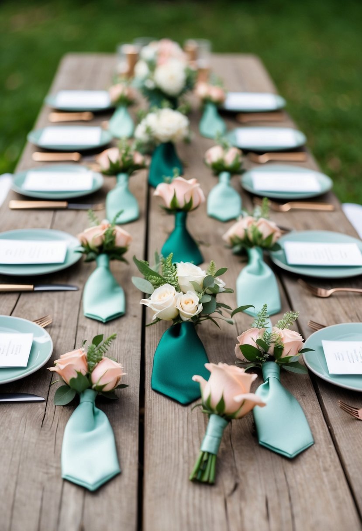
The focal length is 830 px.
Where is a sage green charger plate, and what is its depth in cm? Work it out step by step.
Location: (56, 194)
Endpoints: (12, 184), (103, 181)
Span in pixels = sqrt((103 - 12)^2 + (184 - 181)^2) = 91 px
True span ≈ 22.5 cm
Depth = focal length * true span / span in pixels = 830 * 22.5 / 91 = 205.2 cm
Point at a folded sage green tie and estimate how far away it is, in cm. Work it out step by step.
Location: (89, 445)
Endpoints: (87, 389), (90, 490)
Span in pixels = sqrt((90 - 87)^2 + (490 - 389)^2) = 101 px
True span ≈ 16.5 cm
Depth = focal length * true span / span in pixels = 830 * 16.5 / 101 = 135.6 cm
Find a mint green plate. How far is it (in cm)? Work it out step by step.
Location: (283, 169)
Endpoints: (241, 180), (332, 184)
Span in pixels = sqrt((332 - 241)^2 + (184 - 180)^2) = 91 px
True span ≈ 23.4 cm
Depth = focal length * true span / span in pixels = 830 * 23.4 / 91 = 213.4 cm
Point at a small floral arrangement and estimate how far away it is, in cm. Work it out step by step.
Location: (222, 411)
Endpoints: (201, 481), (234, 366)
Span in pixels = sqrt((234 - 201)^2 + (481 - 366)^2) = 120 px
True span ≈ 19.3 cm
Depth = focal length * true span / span in pixels = 830 * 19.3 / 120 = 133.5 cm
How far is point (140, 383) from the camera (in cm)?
149.3
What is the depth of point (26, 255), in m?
1.775
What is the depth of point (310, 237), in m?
1.903
